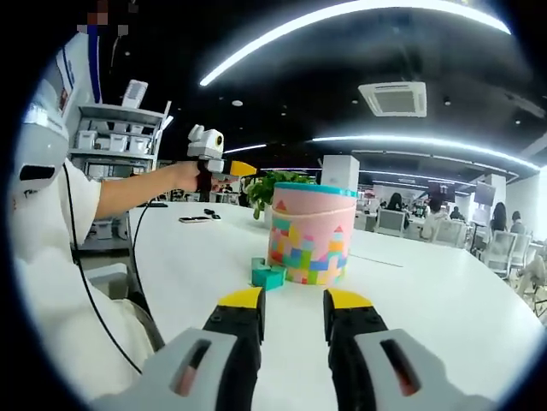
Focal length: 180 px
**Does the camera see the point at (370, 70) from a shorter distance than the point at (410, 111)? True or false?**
True

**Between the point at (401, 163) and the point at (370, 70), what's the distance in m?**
4.26 m

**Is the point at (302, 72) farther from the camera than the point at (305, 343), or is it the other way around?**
The point at (302, 72)

